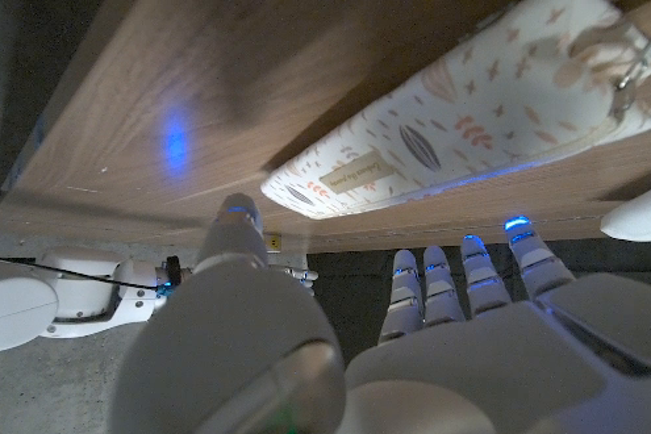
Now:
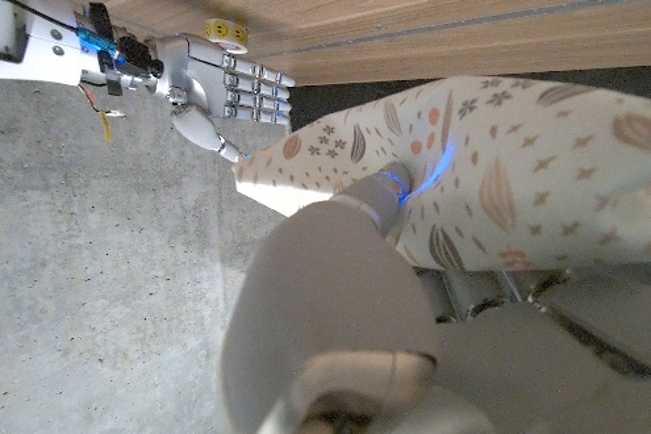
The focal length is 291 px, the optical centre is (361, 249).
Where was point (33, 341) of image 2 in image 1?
out of view
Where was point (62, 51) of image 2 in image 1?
[142, 303]
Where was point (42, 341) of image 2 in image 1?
out of view
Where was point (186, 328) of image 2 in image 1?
out of view
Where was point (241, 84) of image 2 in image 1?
hidden
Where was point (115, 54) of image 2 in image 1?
[177, 290]
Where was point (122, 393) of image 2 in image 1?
out of view
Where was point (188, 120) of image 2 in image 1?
hidden
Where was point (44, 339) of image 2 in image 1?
out of view
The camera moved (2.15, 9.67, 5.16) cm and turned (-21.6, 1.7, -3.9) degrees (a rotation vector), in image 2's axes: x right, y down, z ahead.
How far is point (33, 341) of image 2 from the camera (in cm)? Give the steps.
Same point in image 1: out of view, so can't triangulate
Depth by eye ≈ 61.7 cm
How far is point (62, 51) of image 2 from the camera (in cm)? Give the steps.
Same point in image 1: (142, 303)
Lens distortion: small, but non-square pixels can throw off triangulation
Depth by eye ≈ 32.9 cm
